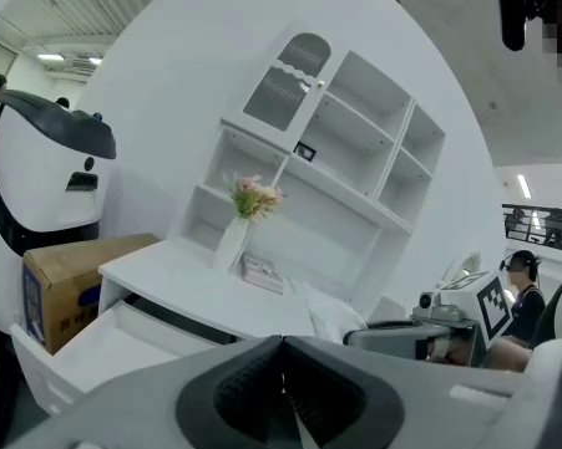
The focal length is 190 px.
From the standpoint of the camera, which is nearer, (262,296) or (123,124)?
(262,296)

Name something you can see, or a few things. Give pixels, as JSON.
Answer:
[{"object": "drawer", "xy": [84, 351]}]

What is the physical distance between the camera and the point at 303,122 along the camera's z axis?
2.346 feet

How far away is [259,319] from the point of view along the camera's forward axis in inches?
18.52

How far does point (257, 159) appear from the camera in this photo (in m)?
0.95

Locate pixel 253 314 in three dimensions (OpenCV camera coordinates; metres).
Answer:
(-0.077, 0.249, 0.483)

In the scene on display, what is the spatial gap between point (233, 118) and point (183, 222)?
1.507ft

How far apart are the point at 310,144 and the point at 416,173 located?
0.60 meters

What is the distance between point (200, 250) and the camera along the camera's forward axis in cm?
75.3

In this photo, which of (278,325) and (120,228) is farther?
(120,228)

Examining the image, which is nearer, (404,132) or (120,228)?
(404,132)

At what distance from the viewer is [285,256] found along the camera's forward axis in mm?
1024

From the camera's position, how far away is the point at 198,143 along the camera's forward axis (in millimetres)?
927

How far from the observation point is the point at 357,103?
98.8 cm

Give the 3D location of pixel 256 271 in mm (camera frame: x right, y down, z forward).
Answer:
(-100, 188, 727)

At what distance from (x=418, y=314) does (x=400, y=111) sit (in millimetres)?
1098

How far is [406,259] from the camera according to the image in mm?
1137

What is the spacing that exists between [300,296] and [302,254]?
282mm
